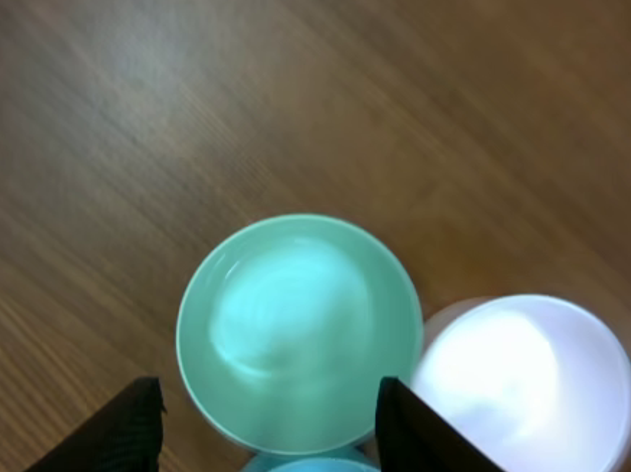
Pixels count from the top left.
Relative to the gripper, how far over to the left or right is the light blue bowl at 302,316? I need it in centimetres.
right by 1.8 cm
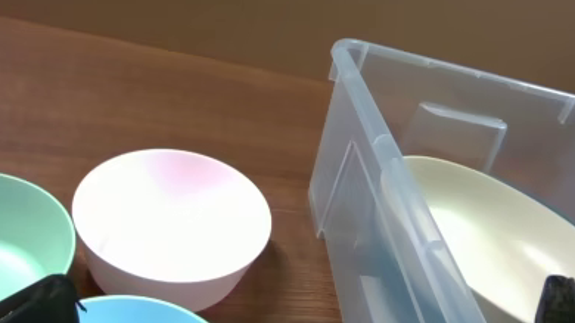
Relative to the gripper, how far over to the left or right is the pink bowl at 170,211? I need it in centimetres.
left by 10.1 cm
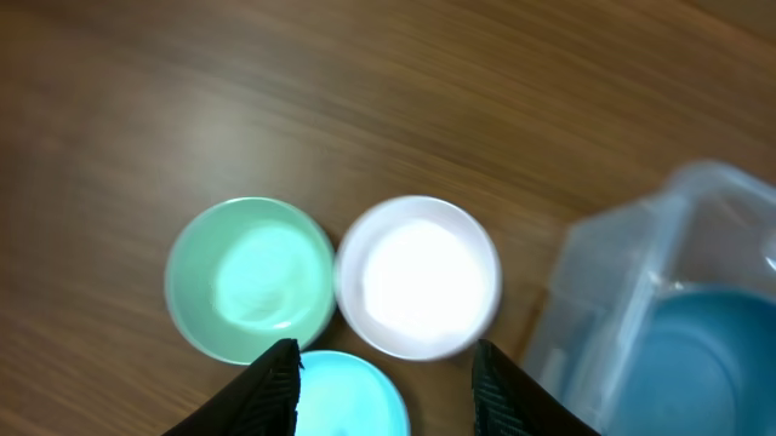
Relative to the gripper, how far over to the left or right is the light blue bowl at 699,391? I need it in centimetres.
right by 25.3 cm
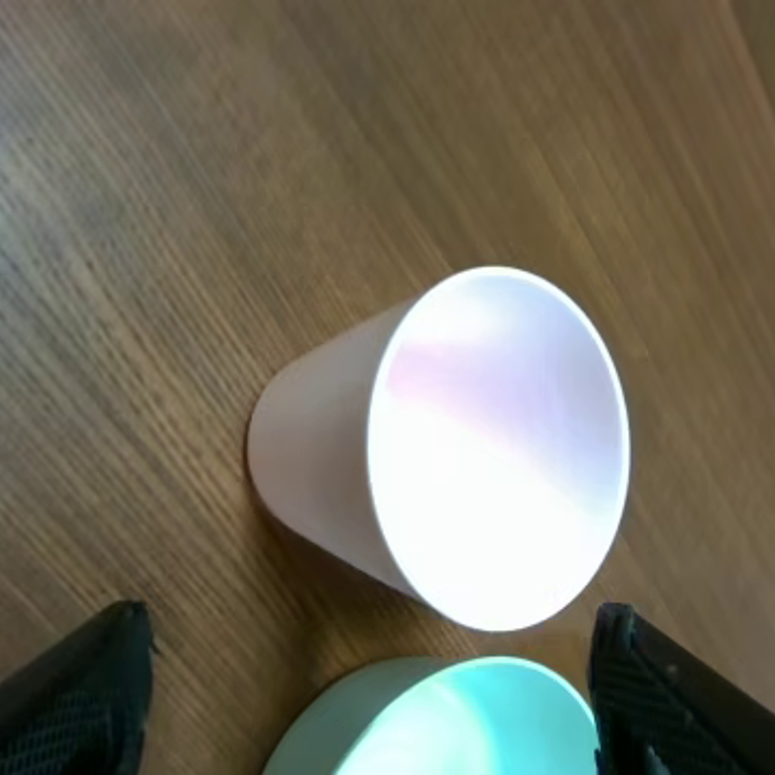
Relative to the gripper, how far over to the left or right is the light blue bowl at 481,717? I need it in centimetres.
right by 3.8 cm
